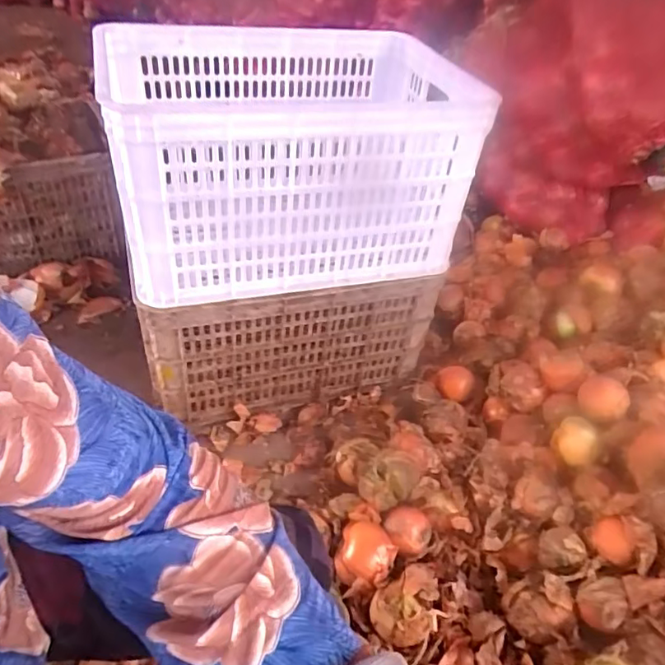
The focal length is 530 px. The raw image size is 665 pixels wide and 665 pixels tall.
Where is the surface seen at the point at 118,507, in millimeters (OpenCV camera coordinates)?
(-122, 99, 302)

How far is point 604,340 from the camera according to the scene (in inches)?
41.79

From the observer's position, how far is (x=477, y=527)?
2.649 ft

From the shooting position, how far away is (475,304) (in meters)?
1.172

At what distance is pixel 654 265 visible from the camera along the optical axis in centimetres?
129.3

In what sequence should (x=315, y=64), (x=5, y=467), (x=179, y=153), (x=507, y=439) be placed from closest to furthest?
(x=5, y=467)
(x=179, y=153)
(x=315, y=64)
(x=507, y=439)

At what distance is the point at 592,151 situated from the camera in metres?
1.230

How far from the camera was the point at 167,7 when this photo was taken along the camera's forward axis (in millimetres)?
1746

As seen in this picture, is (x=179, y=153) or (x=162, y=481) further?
(x=179, y=153)

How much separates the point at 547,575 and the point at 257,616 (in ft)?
1.819

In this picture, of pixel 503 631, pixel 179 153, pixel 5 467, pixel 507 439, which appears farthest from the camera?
pixel 507 439

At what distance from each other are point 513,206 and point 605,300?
391mm

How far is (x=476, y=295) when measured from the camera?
1.177m

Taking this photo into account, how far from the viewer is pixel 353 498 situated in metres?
0.805

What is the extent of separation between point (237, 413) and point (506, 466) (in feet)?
1.505

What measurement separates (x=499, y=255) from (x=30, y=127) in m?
1.064

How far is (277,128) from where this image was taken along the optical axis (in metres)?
0.606

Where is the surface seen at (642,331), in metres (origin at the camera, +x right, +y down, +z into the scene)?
(0.607, -0.002, 1.042)

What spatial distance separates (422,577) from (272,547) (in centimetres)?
45.8

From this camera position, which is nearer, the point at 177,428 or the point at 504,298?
the point at 177,428

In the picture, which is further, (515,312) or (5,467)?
(515,312)

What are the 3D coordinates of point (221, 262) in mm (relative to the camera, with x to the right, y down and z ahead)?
(-151, -95, 726)

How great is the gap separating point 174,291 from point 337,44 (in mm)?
431
